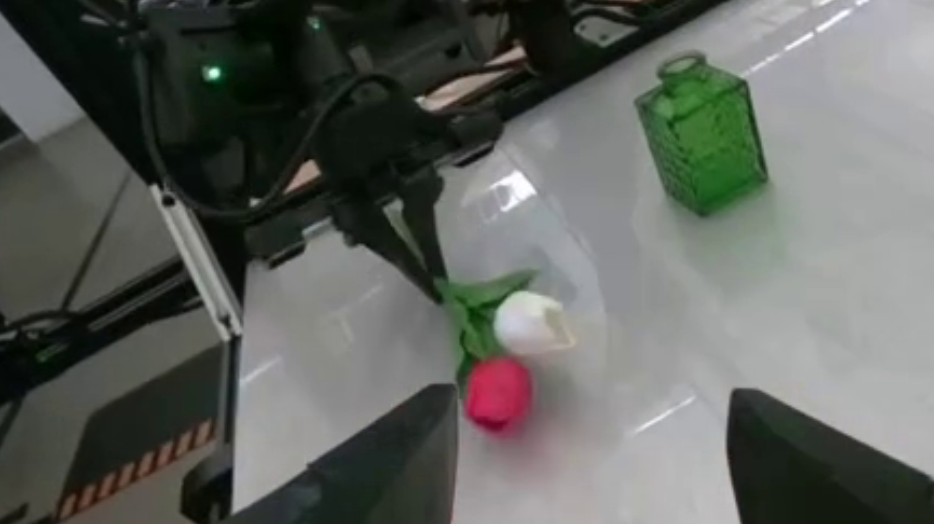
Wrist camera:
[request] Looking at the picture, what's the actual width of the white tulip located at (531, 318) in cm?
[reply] 3.8 centimeters
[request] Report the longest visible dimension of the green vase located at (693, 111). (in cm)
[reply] 9.4 centimeters
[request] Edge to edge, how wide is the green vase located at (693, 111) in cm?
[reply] 6.4 centimeters
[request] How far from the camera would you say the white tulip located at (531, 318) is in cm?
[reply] 36.4 centimeters
